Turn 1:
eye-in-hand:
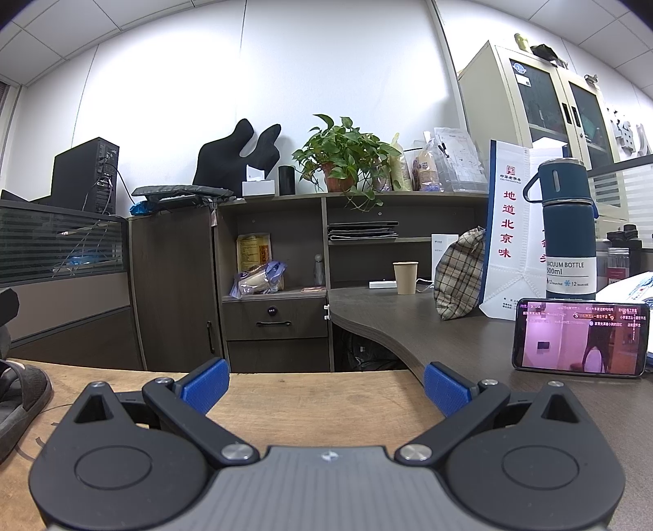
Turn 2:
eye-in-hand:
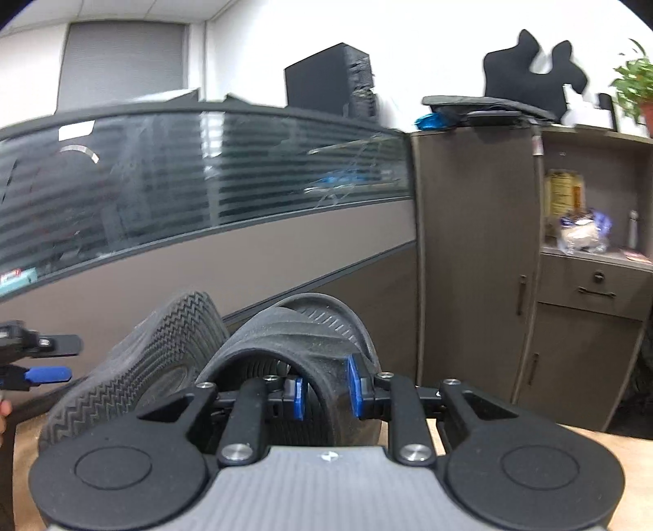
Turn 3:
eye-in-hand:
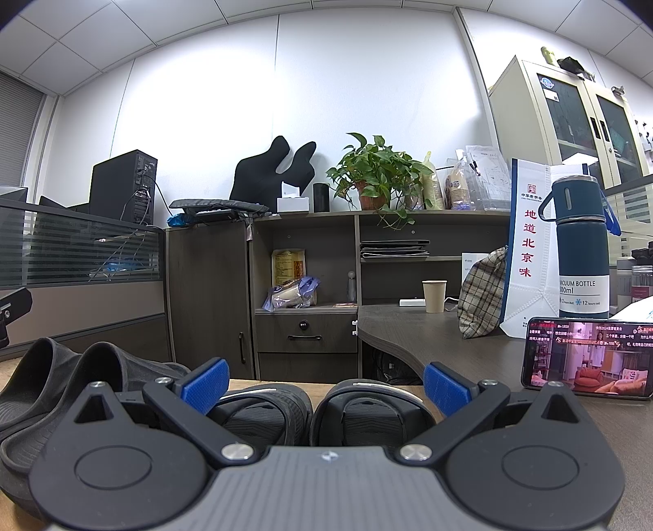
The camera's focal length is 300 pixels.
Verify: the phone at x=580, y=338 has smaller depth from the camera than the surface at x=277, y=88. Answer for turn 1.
Yep
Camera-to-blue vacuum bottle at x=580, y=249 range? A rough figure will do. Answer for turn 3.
Roughly 24 cm from the viewpoint.
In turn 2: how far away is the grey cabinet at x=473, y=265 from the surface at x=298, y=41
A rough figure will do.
161 cm
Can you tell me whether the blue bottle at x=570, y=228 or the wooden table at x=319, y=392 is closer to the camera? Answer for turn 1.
Should be the blue bottle.
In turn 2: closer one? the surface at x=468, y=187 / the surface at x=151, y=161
The surface at x=151, y=161, by the look of it.
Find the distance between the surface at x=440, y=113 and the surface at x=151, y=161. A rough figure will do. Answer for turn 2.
That's roughly 82 cm.
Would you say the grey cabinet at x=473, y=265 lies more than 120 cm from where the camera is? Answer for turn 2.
Nope
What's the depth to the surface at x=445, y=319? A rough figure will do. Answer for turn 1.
Estimated at 53 cm.
